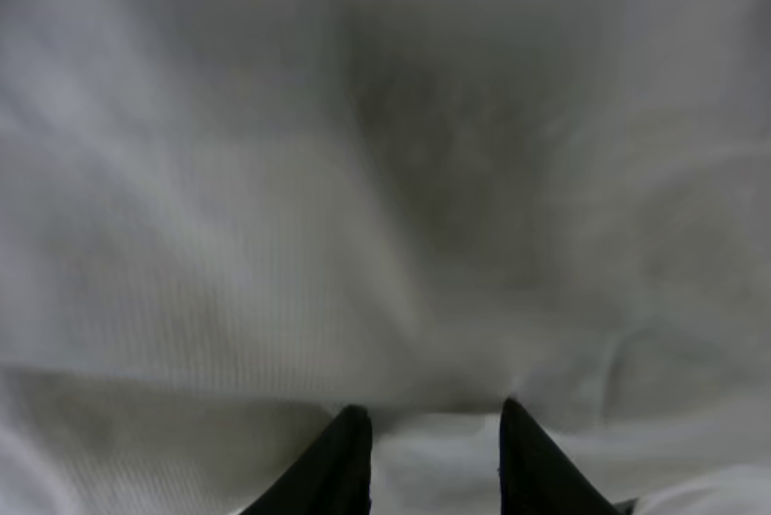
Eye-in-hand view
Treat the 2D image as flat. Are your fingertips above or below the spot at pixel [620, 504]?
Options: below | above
above
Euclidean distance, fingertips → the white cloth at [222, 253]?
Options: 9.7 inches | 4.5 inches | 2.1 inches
2.1 inches
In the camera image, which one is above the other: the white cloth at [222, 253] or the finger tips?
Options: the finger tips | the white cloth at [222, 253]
the white cloth at [222, 253]
